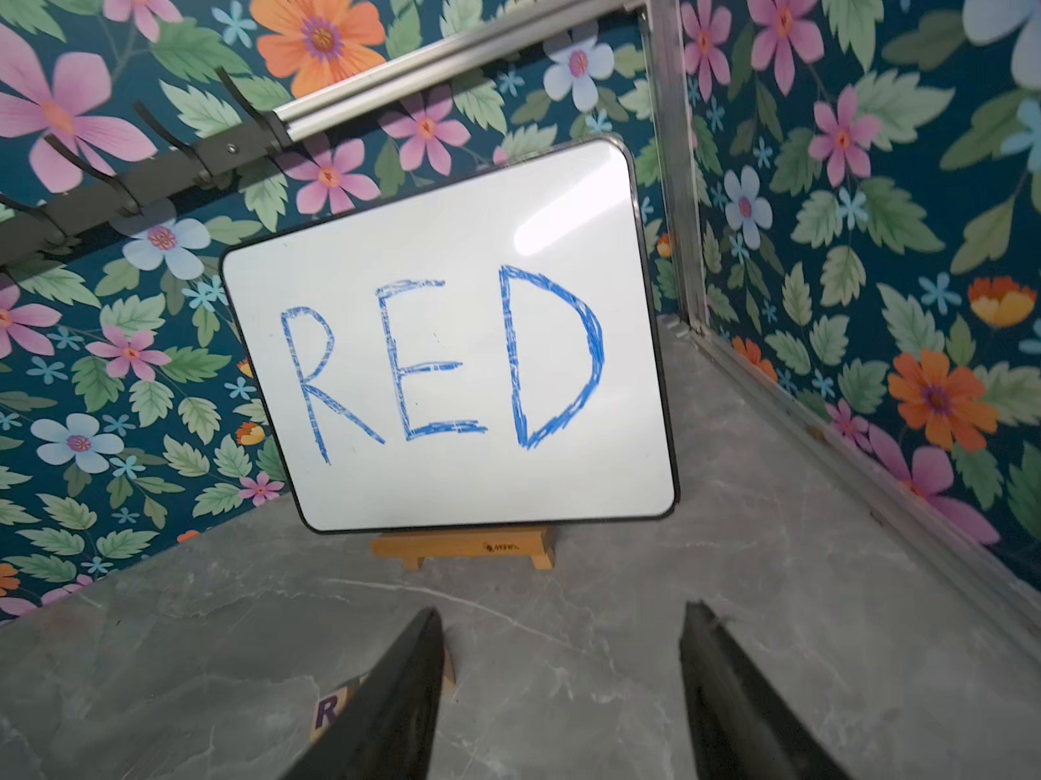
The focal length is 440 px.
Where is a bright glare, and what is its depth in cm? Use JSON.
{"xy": [600, 190], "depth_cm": 32.9}
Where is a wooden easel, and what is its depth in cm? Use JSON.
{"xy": [531, 540], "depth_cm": 39.7}
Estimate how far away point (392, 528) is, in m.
0.463
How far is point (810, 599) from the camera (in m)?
0.350
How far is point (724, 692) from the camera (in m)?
0.069
